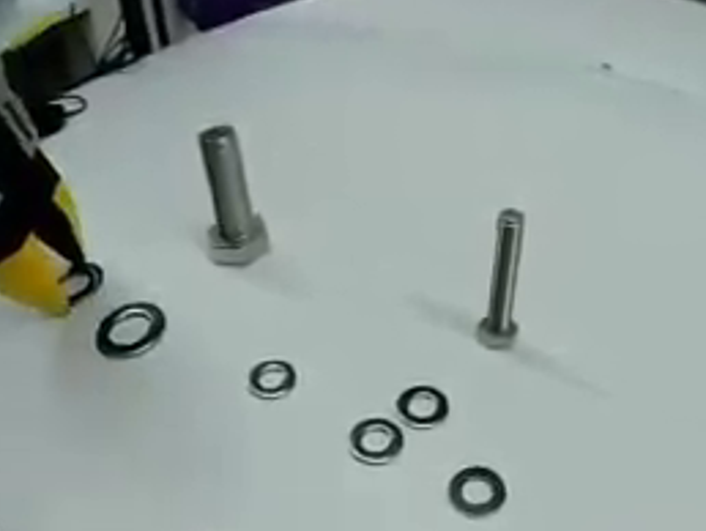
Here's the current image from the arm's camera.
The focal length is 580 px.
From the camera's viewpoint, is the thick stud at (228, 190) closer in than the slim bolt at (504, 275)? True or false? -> false
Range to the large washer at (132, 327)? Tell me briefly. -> Around 26.0 cm.
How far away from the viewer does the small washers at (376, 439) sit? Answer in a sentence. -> I'd estimate 20.1 cm.
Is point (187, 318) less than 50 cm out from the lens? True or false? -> true
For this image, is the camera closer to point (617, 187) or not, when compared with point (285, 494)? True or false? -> false
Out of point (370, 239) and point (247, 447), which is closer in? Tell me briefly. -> Should be point (247, 447).
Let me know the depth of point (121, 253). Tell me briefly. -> Close to 31.0 cm.
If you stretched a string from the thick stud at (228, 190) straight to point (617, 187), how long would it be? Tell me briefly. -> Somewhere around 22.9 cm.
